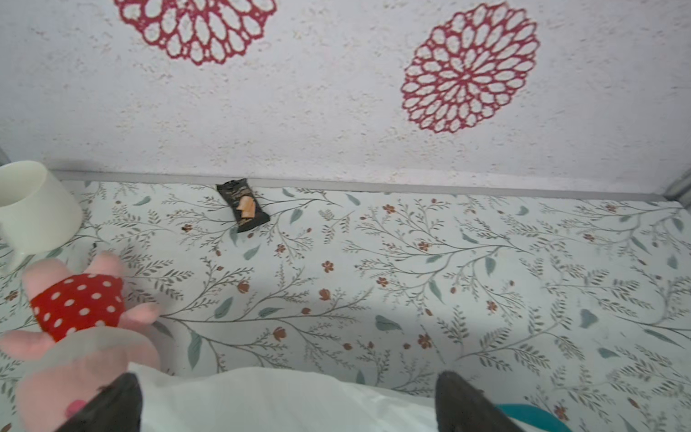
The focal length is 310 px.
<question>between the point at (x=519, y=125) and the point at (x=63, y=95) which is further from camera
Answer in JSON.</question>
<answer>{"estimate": "point at (x=519, y=125)"}</answer>
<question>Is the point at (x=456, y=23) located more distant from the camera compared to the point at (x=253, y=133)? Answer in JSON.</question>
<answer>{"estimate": false}</answer>
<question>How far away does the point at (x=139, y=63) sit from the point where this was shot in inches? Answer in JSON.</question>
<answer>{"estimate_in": 14.5}</answer>
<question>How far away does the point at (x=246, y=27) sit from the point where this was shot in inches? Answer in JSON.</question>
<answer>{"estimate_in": 14.2}</answer>
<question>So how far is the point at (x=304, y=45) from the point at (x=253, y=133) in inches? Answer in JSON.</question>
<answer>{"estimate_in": 5.9}</answer>
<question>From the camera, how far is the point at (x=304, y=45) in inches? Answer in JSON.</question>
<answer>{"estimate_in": 15.3}</answer>
